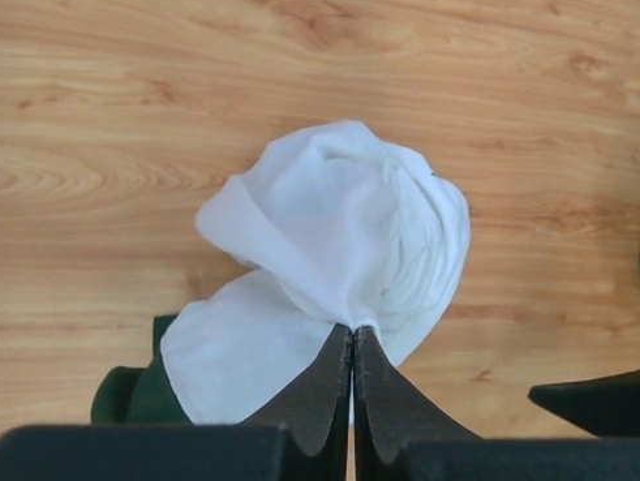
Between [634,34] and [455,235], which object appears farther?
[634,34]

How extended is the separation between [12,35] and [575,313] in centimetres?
58.9

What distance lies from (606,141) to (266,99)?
1.253 feet

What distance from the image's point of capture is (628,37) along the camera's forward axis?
592 millimetres

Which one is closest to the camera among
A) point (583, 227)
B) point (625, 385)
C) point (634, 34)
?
point (625, 385)

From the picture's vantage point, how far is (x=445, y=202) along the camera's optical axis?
1.507ft

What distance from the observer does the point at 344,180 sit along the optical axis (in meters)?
0.38

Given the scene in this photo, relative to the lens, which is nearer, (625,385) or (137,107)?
(625,385)

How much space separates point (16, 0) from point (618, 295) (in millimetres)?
646

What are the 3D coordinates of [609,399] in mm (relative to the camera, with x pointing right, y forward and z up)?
(166, 275, -91)

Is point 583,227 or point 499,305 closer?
point 499,305

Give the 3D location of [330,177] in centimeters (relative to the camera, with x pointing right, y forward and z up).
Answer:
(0.8, 37.8, 4.6)

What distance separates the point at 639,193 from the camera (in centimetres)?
55.5

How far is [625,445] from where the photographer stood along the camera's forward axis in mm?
31

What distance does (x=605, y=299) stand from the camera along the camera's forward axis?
0.52m

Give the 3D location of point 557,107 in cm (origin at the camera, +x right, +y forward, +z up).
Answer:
(26.4, 55.4, 14.8)

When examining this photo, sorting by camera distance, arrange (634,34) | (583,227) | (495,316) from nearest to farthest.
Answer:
(495,316) < (583,227) < (634,34)

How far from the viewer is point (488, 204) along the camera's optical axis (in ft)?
1.69

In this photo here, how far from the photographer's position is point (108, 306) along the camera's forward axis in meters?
0.43

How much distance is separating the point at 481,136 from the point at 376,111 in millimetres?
117

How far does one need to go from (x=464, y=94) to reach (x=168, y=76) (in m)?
0.29

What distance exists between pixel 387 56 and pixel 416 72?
3.4 cm

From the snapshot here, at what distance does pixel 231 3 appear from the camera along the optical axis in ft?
1.65
